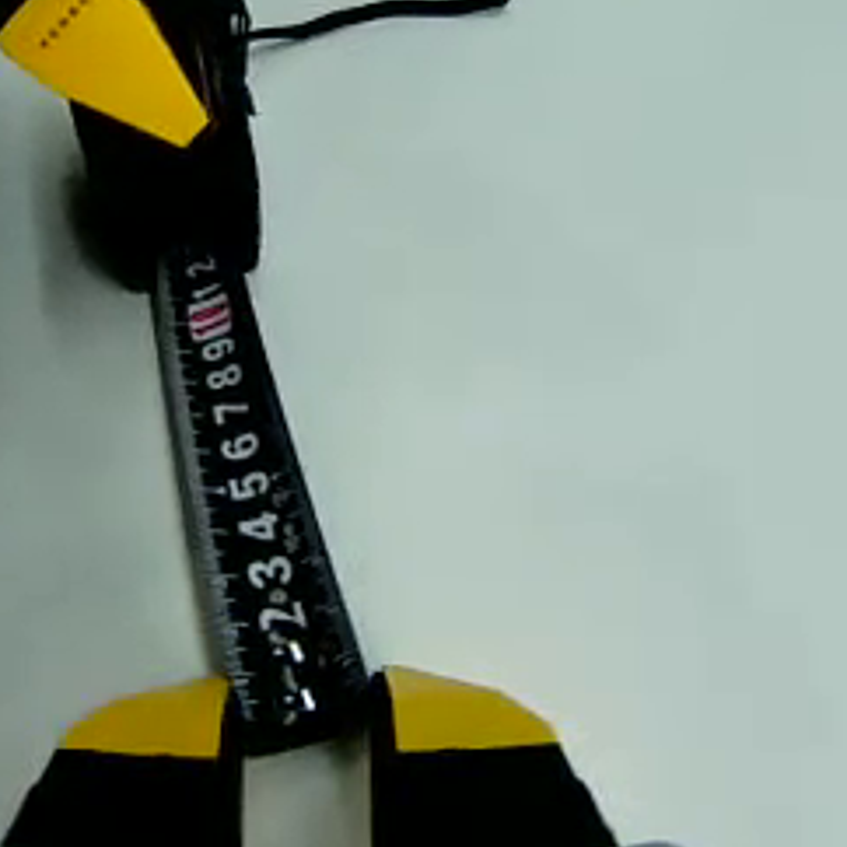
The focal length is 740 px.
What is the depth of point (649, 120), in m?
0.254
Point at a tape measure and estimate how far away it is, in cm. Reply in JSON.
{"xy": [285, 635], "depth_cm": 11.4}
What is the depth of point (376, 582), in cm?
13.9
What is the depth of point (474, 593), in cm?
13.7
